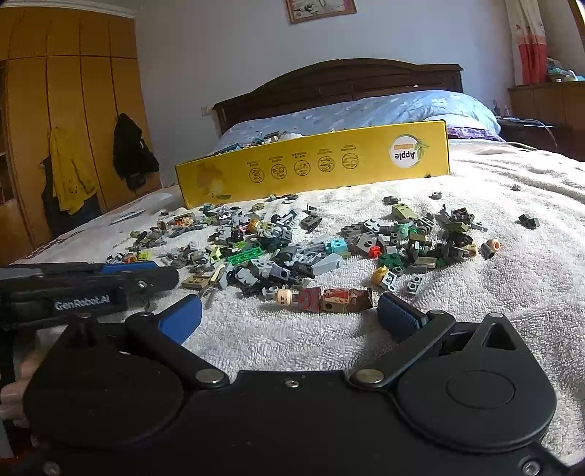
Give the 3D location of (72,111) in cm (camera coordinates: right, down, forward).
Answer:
(-190.1, -103.2, 162.6)

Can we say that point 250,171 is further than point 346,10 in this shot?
No

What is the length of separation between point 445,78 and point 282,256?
2254mm

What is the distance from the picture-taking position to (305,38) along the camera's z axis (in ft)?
6.18

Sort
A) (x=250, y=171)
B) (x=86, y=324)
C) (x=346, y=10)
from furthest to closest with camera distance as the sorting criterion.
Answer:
1. (x=346, y=10)
2. (x=250, y=171)
3. (x=86, y=324)

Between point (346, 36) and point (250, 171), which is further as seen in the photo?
point (346, 36)

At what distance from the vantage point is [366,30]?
1728 millimetres

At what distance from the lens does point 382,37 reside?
171.7 cm

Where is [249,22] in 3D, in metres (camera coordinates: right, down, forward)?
(-0.378, -1.879, 1.923)

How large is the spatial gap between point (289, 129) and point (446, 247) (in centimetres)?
173.5

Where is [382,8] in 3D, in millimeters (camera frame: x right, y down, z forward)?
(758, -1829, 1598)

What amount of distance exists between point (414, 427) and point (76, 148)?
252.0cm

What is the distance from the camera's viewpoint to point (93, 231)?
564 millimetres

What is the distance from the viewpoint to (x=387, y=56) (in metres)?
1.77

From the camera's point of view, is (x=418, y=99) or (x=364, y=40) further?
(x=364, y=40)

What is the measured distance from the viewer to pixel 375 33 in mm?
1717

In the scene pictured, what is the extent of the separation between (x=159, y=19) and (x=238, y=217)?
318.4 centimetres

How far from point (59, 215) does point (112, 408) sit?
227.3 centimetres

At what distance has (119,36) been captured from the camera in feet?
6.40

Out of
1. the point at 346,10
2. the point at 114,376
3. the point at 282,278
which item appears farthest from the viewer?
the point at 346,10

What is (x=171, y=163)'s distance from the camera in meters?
2.67

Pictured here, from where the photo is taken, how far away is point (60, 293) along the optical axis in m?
0.10

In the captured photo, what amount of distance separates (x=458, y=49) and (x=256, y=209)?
2339mm
